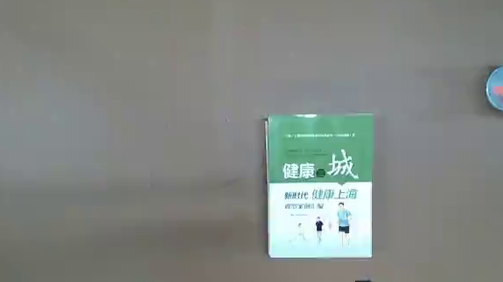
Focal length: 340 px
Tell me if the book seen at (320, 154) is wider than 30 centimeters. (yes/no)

no

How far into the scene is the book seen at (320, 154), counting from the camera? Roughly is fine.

Somewhere near 22 inches.

